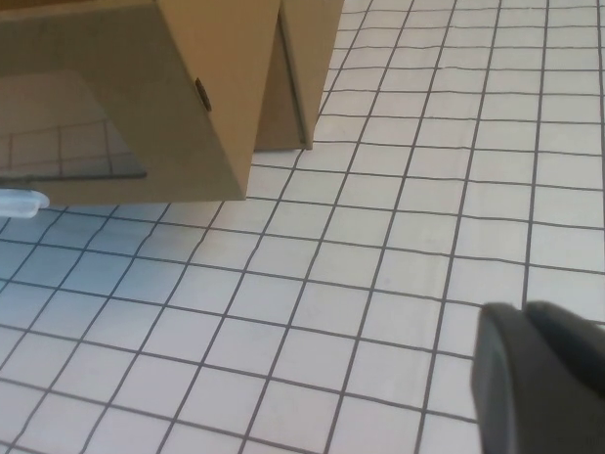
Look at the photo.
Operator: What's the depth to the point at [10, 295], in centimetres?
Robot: 45.9 cm.
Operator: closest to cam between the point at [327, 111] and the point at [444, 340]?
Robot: The point at [444, 340].
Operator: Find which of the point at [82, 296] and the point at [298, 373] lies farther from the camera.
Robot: The point at [82, 296].
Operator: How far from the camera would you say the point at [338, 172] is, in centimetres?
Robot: 49.2 cm.
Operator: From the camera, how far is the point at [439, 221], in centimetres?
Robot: 43.4 cm.
